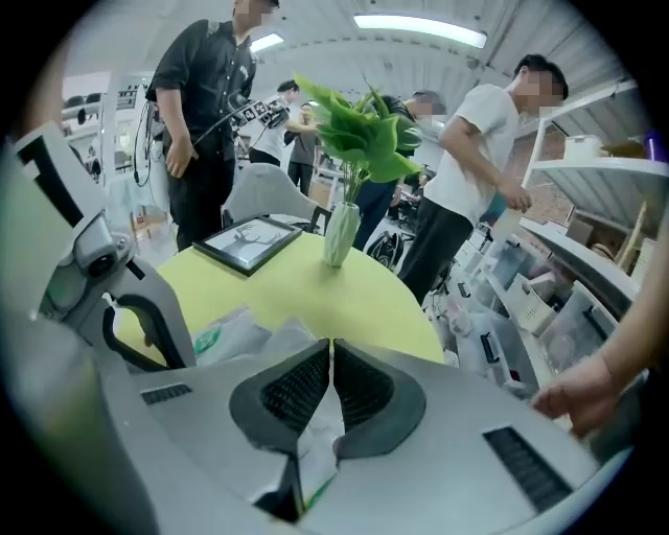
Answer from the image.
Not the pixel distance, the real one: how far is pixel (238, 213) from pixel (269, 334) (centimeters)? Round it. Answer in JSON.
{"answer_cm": 75}
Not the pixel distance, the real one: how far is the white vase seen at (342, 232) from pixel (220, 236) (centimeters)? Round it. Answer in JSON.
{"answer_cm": 27}
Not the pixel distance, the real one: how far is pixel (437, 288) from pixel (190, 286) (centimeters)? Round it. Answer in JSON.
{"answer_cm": 205}
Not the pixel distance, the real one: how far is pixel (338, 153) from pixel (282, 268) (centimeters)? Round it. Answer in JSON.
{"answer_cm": 21}
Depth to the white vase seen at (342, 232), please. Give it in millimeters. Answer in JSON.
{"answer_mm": 273}
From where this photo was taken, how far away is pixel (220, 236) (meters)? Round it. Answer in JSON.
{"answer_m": 0.30}
